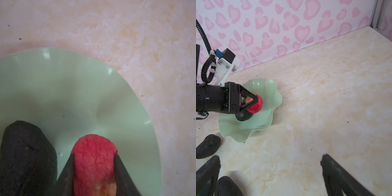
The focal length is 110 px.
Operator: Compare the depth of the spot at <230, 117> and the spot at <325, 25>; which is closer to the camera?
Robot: spot at <230, 117>
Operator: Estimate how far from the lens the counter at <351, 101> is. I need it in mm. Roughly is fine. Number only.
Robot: 341
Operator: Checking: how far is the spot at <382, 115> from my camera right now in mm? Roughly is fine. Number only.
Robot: 306
